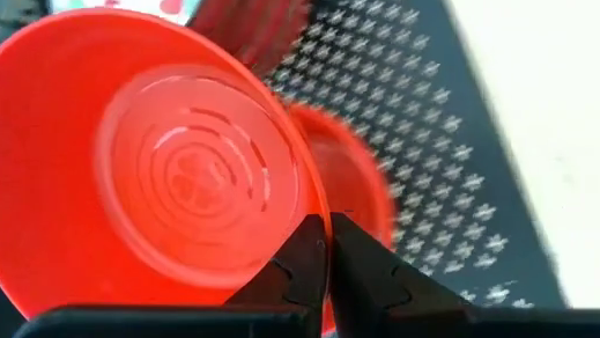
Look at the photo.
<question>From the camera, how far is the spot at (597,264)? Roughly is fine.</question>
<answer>29 centimetres</answer>
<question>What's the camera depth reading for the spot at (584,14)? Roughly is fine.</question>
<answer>30 centimetres</answer>
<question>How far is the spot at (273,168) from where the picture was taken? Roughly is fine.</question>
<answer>13 centimetres</answer>
